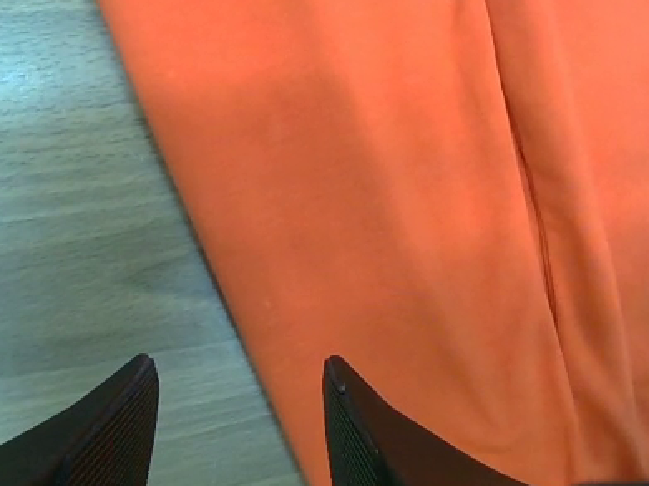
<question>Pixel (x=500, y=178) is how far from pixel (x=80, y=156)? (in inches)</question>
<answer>~5.6 in</answer>
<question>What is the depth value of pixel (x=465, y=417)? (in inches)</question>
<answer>~9.8 in</answer>
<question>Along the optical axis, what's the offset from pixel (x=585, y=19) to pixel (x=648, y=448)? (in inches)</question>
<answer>~1.8 in</answer>
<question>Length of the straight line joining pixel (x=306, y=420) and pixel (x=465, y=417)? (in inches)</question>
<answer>~2.5 in</answer>
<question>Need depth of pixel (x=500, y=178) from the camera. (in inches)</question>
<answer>~9.4 in</answer>
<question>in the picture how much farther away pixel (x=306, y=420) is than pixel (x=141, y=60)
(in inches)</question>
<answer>~1.5 in</answer>
